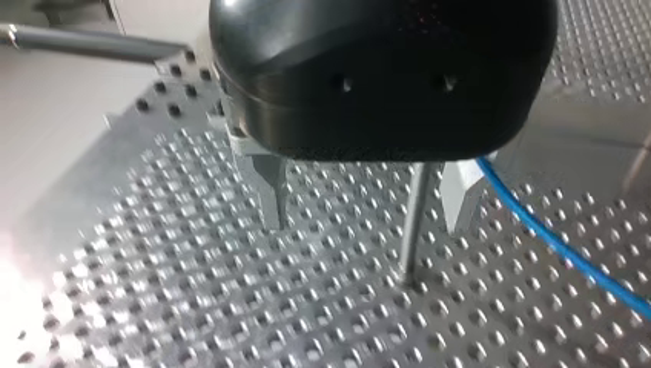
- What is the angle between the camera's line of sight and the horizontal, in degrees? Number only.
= 43
